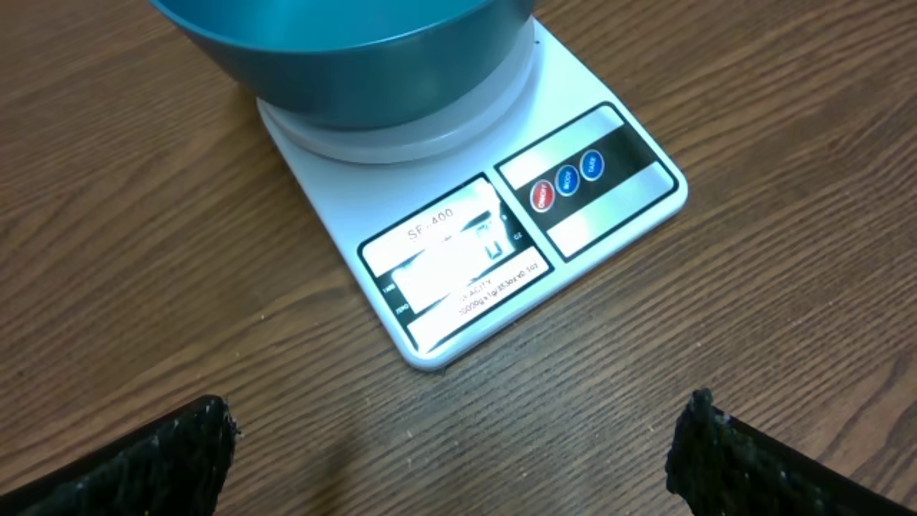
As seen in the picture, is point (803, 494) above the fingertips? no
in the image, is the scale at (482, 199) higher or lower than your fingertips higher
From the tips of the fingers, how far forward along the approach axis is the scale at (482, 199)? 12.9 cm
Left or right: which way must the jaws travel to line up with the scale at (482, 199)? right
